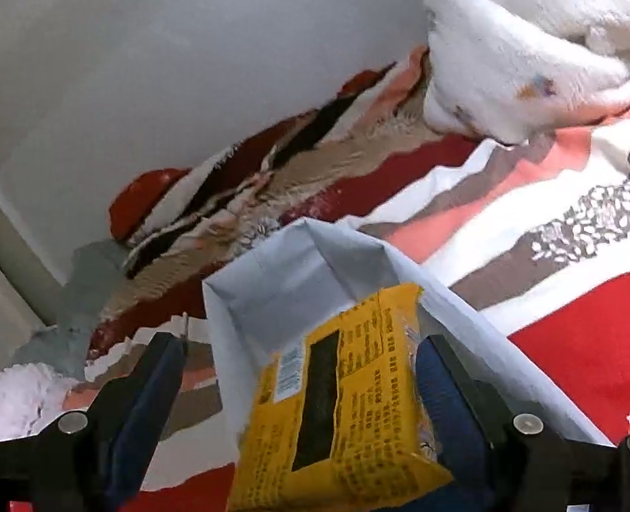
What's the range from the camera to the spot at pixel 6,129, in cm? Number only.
106.9
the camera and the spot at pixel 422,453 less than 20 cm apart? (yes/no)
yes
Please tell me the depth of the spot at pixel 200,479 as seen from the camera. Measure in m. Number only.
0.303
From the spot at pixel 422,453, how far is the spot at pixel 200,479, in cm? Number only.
28.0
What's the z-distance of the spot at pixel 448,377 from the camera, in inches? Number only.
3.7
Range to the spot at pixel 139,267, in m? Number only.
0.926
